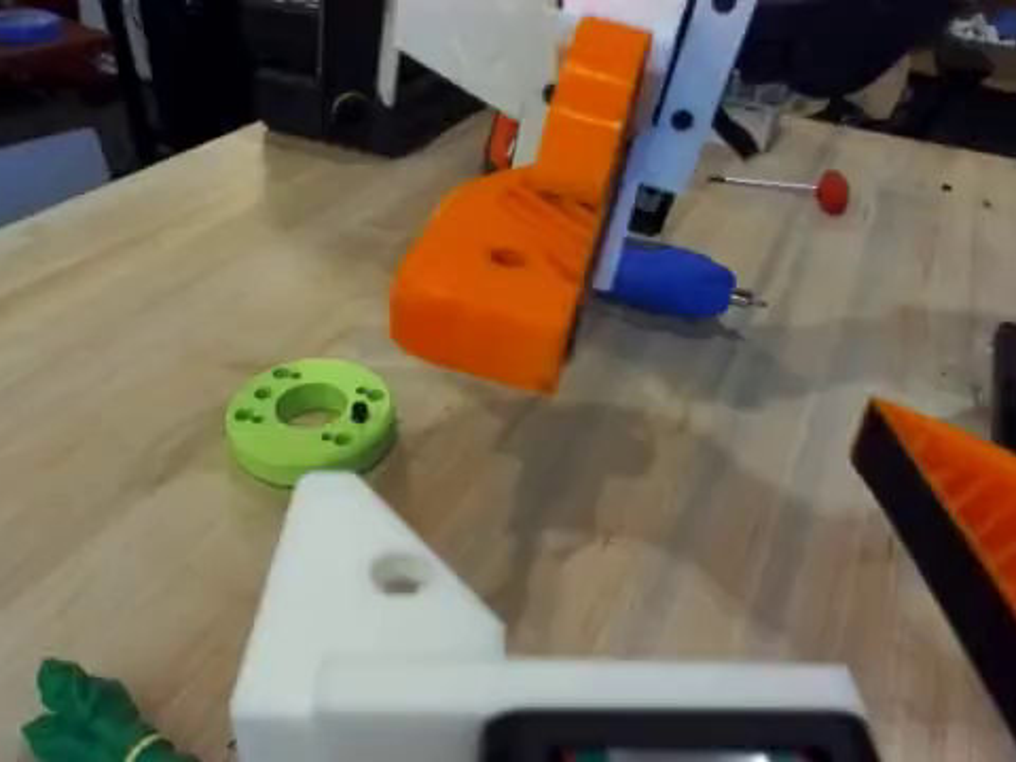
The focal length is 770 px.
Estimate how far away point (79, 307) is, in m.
0.511
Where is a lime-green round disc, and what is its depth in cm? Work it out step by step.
Pixel: (288, 443)
Opposite edges: (229, 435), (391, 403)
Apparent size = √((391 − 229)² + (435 − 403)²) = 165 px
Physical size ≈ 8.4 cm
Depth = focal length × physical size / apparent size = 770 × 8.4 / 165 = 39.2 cm
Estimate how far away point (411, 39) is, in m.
0.329
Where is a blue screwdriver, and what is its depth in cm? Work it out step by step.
Pixel: (674, 282)
Opposite edges: (681, 316), (694, 252)
Apparent size = √((694 − 681)² + (316 − 252)²) = 65 px
Physical size ≈ 4.3 cm
Depth = focal length × physical size / apparent size = 770 × 4.3 / 65 = 50.9 cm
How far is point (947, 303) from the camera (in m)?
0.570
